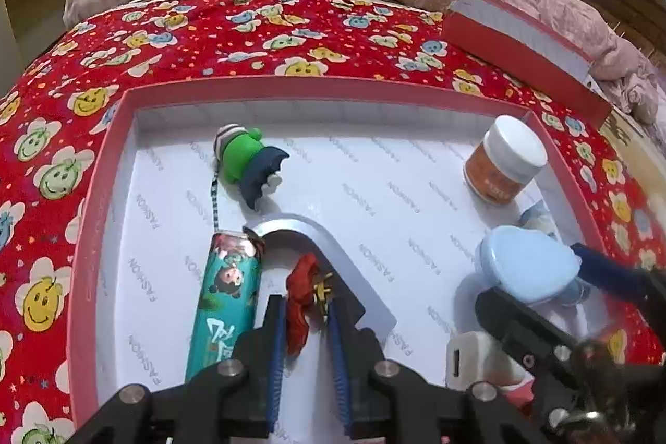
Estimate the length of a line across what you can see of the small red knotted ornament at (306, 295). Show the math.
Physical size ≈ 4.0 cm
Edges: (299, 352), (312, 253)
Apparent size = √((312 − 299)² + (352 − 253)²) = 100 px
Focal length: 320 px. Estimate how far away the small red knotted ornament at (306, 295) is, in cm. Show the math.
Depth = focal length × physical size / apparent size = 320 × 4.0 / 100 = 12.8 cm
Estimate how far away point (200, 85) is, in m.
0.153
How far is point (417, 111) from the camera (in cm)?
18.8
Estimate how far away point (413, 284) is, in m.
0.144
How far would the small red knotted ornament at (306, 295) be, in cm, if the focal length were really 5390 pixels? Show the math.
Depth = focal length × physical size / apparent size = 5390 × 4.0 / 100 = 215.6 cm
